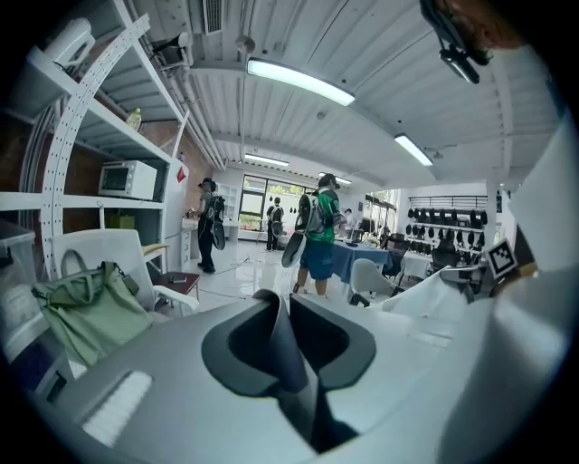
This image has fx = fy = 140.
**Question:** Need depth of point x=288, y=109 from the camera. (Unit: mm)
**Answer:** roughly 1871 millimeters

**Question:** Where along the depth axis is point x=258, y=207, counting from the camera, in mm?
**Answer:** roughly 4467 millimeters

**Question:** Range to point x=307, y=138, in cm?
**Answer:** roughly 270.2 centimeters

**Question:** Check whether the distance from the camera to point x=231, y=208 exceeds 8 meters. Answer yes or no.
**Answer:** no

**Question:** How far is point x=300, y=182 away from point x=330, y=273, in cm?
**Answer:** roughly 378.0 centimeters

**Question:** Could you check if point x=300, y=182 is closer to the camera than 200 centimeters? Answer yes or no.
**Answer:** no

